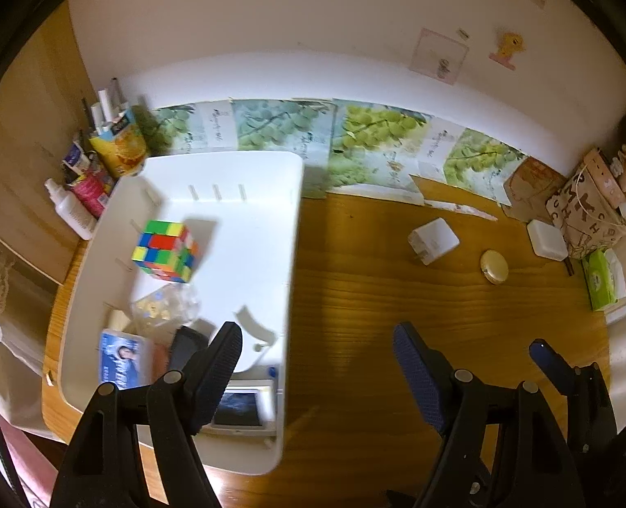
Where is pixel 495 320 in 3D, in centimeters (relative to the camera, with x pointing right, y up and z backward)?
(25.4, -9.1, -27.3)

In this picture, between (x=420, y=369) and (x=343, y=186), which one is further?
(x=343, y=186)

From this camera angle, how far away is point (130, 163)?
316 millimetres

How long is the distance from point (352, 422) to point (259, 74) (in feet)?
1.450

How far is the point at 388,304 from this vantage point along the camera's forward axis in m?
0.281

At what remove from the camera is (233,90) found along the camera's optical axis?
0.298m

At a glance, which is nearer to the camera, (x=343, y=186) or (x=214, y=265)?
(x=214, y=265)

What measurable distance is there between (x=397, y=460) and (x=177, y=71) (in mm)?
577

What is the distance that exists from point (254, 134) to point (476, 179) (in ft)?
1.355

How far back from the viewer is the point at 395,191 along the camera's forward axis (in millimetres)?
358

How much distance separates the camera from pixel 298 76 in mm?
280

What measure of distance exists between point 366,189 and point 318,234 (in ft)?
0.345

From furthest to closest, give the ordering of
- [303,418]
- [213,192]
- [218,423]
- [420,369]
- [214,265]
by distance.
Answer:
1. [213,192]
2. [214,265]
3. [303,418]
4. [218,423]
5. [420,369]

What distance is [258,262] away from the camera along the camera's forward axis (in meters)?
0.296

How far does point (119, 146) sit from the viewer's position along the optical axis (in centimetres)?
27.8

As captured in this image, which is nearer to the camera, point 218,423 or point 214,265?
point 218,423

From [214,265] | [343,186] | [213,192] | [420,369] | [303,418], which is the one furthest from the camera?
[343,186]

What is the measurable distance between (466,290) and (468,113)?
26.9 cm

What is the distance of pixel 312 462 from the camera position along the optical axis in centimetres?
19.4

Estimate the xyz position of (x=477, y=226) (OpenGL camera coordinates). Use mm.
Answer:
(268, 46, -346)

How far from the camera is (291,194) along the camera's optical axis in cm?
31.7

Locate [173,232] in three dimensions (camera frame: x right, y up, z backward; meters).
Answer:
(-0.154, 0.024, -0.249)

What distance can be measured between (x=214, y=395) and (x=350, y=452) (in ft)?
0.702
